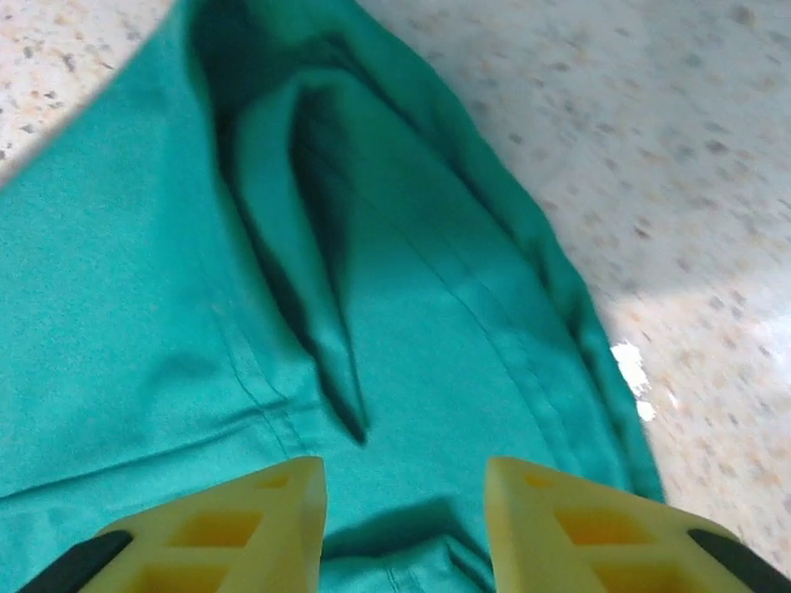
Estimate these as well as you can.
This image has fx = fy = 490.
In a straight line, how far is the teal cloth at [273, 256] from the fingertips?
roughly 6.0 cm
